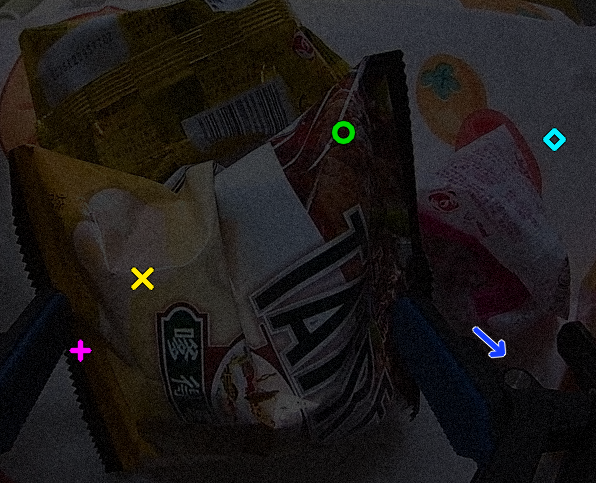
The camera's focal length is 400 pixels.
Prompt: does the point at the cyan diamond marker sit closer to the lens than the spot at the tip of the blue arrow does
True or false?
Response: False.

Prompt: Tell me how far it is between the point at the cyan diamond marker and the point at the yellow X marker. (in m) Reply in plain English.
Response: I'd say 0.237 metres.

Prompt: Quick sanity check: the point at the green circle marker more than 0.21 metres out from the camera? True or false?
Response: False.

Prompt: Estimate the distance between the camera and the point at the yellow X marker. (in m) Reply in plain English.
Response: 0.092 metres, roughly.

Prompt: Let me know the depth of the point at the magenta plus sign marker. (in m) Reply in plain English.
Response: 0.104 metres or so.

